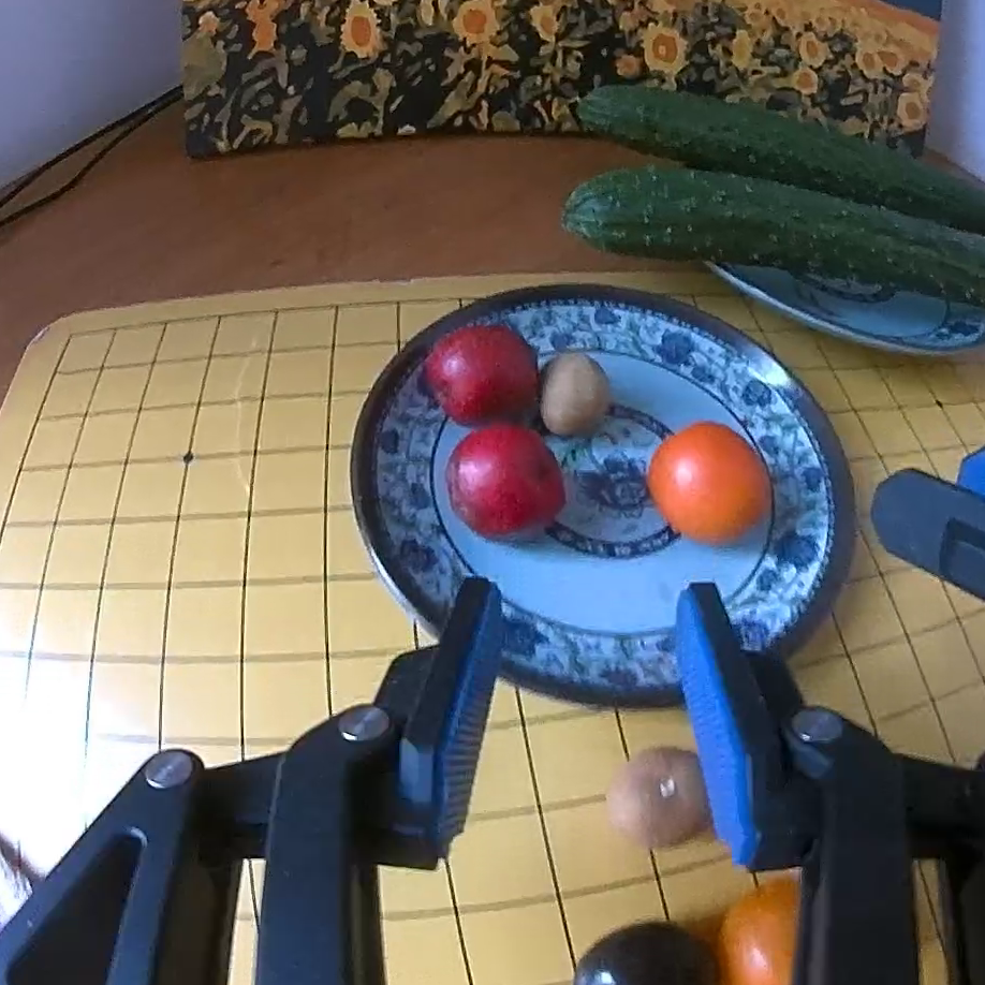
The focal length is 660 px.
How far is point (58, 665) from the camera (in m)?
0.130
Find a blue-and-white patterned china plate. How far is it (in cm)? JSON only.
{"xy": [590, 596], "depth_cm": 17.1}
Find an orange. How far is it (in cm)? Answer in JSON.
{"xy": [709, 484], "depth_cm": 16.8}
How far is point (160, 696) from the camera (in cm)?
13.4
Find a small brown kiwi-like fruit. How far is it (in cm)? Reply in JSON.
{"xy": [656, 804], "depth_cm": 12.1}
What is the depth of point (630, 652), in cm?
15.9
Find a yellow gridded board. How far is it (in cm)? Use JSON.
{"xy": [161, 576], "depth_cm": 15.5}
